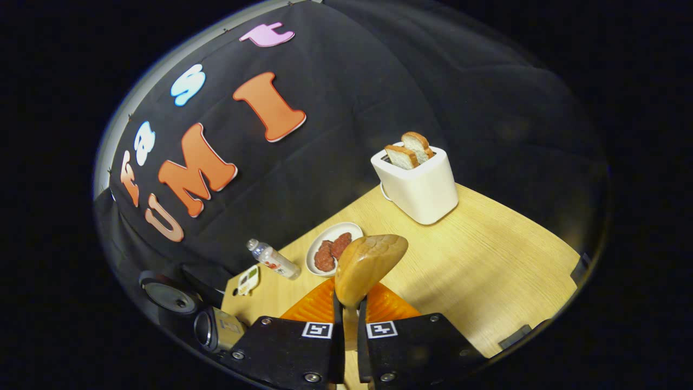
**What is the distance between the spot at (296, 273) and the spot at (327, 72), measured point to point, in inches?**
31

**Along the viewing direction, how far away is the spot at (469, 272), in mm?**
230

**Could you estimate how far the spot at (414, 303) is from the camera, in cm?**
25

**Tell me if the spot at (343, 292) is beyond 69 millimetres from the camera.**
Yes.

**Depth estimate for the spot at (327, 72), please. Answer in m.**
0.47

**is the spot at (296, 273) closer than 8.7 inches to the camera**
No.

